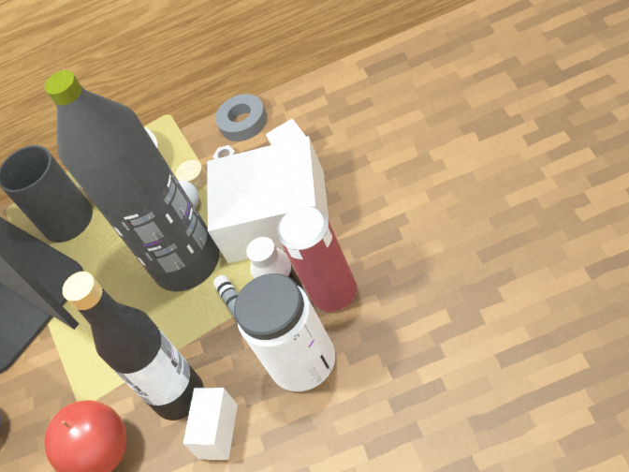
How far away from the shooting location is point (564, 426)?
2.771ft

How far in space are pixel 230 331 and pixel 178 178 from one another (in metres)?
0.231

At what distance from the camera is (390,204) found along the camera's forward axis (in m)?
1.047

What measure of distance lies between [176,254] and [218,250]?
0.266 feet

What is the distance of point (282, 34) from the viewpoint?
155.2 cm

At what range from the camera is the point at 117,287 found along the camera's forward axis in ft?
3.567

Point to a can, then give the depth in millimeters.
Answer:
[317,258], 897 millimeters

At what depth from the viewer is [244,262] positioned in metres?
1.056

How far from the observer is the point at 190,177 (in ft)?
3.690

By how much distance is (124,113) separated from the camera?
88.6cm

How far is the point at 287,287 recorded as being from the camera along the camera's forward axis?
0.862 meters

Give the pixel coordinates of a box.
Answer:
[211,423]

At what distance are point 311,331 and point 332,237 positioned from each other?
9.9 cm

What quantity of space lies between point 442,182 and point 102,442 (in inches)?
18.67

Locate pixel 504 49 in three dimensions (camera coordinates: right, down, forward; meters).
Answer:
(0.240, -0.237, 1.137)

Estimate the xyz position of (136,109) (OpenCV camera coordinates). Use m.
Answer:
(-0.314, -0.224, 1.580)
